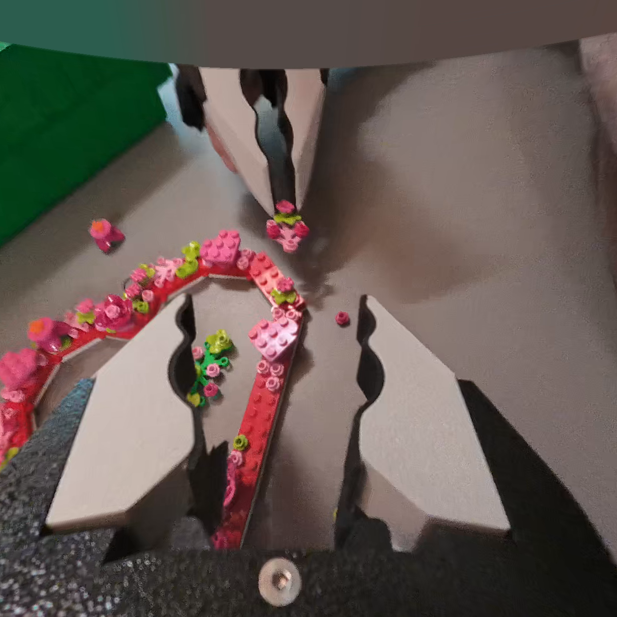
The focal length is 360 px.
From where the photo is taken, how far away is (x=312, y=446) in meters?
0.174

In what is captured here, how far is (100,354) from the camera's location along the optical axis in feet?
0.715

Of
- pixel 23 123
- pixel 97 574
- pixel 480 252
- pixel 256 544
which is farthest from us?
pixel 23 123

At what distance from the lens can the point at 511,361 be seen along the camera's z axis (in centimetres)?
18.3

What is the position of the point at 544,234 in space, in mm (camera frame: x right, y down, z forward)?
(131, -40, 217)

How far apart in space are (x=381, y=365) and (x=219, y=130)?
15.8 cm

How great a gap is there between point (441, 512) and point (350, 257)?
0.179m

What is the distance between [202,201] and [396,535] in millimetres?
261

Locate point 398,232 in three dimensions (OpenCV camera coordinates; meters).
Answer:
(0.054, -0.046, 0.233)

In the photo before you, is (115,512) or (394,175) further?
(394,175)

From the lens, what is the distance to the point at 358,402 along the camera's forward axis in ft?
0.599

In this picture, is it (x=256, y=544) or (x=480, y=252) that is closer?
(x=256, y=544)

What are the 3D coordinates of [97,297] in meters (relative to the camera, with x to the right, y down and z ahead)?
(-0.150, -0.008, 0.241)

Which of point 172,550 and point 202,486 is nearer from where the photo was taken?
point 172,550

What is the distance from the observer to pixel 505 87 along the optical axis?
0.283 meters

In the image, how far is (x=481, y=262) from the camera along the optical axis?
0.214 meters

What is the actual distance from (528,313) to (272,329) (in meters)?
0.132

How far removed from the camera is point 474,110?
27.6 centimetres

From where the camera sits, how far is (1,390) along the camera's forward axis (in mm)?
197

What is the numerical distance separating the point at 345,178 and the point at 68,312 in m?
0.209

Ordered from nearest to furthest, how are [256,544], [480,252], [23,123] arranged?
1. [256,544]
2. [480,252]
3. [23,123]

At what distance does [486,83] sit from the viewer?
28.9 centimetres

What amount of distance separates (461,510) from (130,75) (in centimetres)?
35.6
